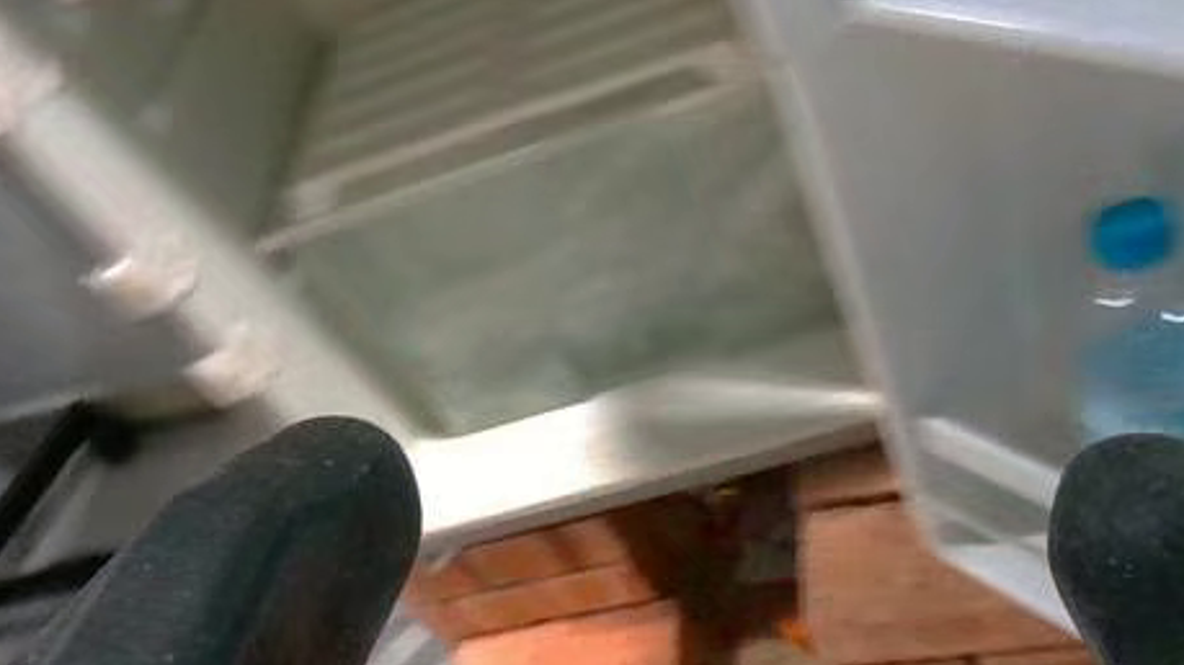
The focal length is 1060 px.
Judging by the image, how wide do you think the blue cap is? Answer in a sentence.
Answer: The span of the blue cap from edge to edge is 0.030 m.
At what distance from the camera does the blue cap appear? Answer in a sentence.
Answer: The blue cap lies at roughly 0.382 m from the camera.
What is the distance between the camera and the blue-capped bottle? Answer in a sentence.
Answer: In this image, the depth of the blue-capped bottle is roughly 0.399 m.
